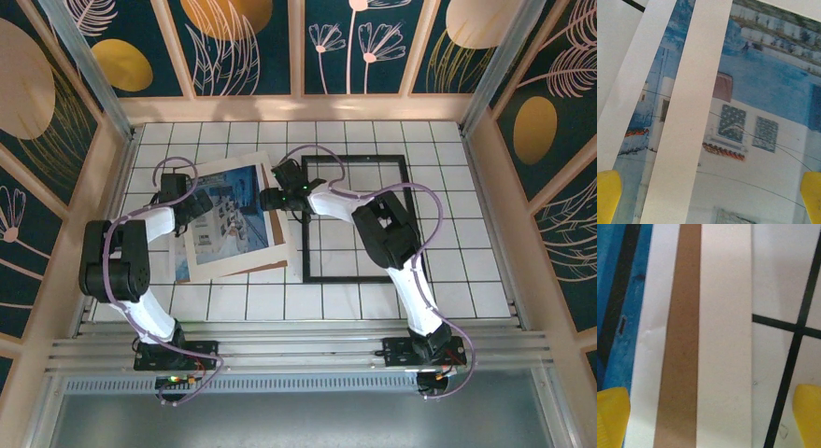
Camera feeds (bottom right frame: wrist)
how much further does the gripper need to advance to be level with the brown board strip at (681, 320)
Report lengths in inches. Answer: about 1.2in
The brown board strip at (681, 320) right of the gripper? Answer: no
